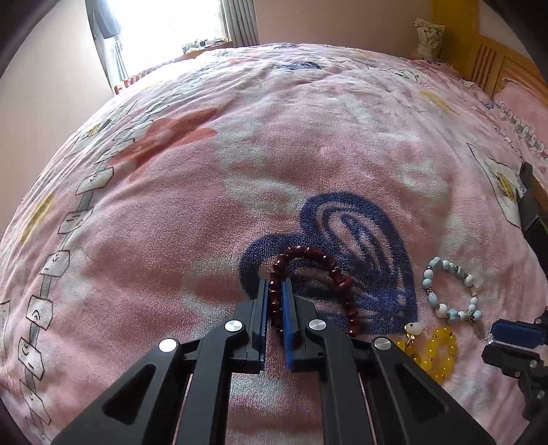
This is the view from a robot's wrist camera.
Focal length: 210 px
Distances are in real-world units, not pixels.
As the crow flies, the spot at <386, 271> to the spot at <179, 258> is 143 millimeters.
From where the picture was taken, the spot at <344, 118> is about 231 millimeters away.
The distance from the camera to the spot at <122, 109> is 384 millimeters.
